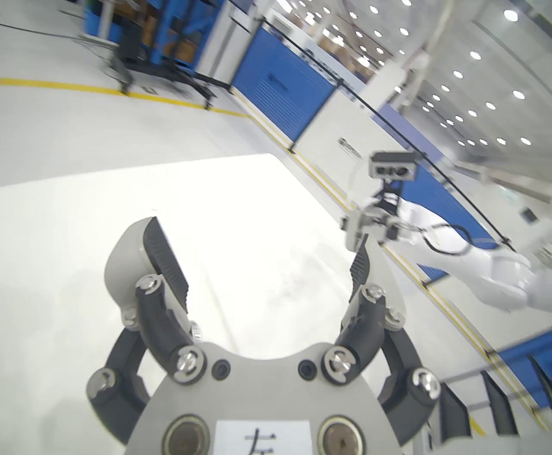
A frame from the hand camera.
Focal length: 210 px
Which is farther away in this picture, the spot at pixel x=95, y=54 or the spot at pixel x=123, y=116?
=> spot at pixel x=95, y=54
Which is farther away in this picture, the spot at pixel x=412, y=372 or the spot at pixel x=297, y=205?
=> spot at pixel x=297, y=205
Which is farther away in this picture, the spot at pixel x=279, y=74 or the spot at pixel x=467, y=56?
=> spot at pixel x=467, y=56
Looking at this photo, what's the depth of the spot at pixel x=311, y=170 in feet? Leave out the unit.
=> 10.6
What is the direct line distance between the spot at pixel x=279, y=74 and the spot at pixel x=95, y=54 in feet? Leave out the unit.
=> 7.4
